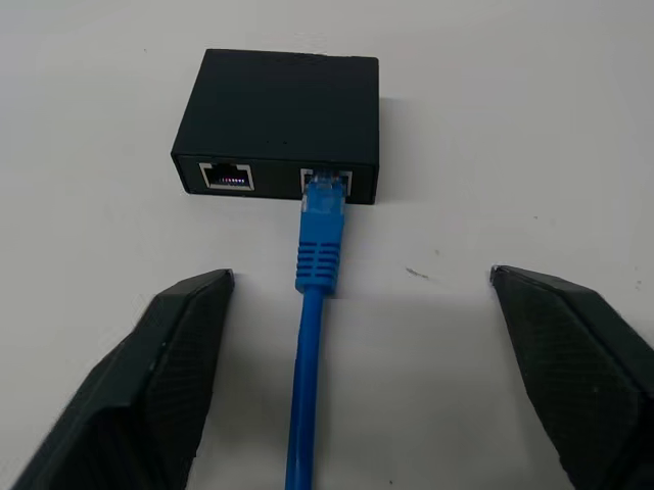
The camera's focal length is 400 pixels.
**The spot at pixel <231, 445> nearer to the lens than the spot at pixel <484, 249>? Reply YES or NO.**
YES

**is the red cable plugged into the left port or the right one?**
right one, but the cable is blue

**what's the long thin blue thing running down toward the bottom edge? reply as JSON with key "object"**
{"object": "ethernet cable"}

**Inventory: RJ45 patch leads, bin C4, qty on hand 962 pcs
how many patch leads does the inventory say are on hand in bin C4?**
The inventory lists 962 pcs on hand in bin C4.

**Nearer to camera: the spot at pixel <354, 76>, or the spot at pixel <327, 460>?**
the spot at pixel <327, 460>

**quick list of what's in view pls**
black network box, blue ethernet cable, two dark gripper fingers, white surface

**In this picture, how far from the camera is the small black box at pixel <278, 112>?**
about 4.1 inches

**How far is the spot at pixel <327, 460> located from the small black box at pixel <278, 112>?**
about 3.3 inches

